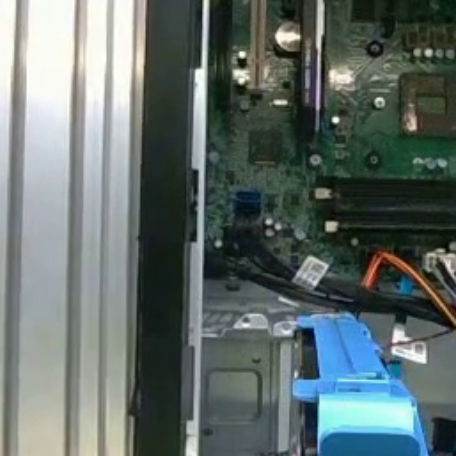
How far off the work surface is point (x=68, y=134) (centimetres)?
0.0

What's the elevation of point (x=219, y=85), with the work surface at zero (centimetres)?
1.8

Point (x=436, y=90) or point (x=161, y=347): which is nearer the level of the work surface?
point (x=436, y=90)

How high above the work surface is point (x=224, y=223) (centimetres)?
2.0

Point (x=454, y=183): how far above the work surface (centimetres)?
1.9

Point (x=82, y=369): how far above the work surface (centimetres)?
0.0

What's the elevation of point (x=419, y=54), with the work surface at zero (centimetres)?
2.0

